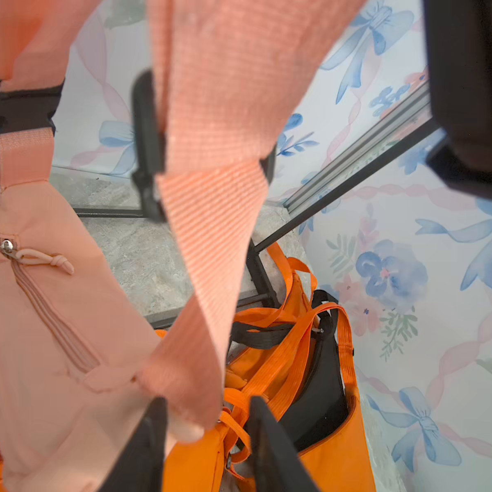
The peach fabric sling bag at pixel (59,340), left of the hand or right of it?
left
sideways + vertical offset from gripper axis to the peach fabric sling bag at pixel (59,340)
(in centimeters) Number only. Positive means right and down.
(-8.3, 2.2)
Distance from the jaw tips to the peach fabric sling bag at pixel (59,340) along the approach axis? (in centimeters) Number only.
5.3
